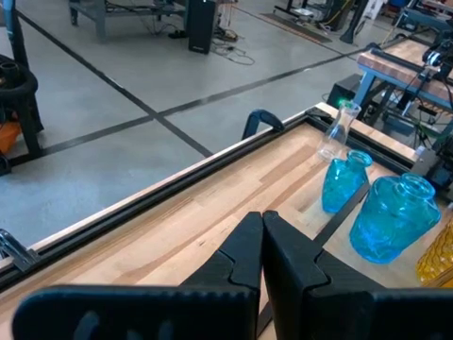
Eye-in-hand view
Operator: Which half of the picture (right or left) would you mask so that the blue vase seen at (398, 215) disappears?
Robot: right
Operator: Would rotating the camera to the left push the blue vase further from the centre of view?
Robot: yes
